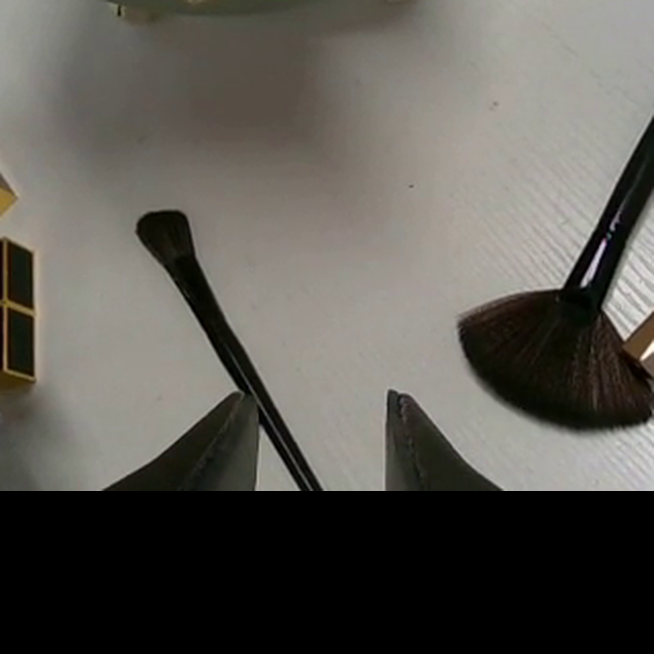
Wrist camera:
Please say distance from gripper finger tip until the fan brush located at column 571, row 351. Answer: Roughly 182 millimetres.
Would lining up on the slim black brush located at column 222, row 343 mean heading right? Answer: No.
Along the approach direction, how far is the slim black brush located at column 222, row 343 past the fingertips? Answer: Roughly 144 millimetres.
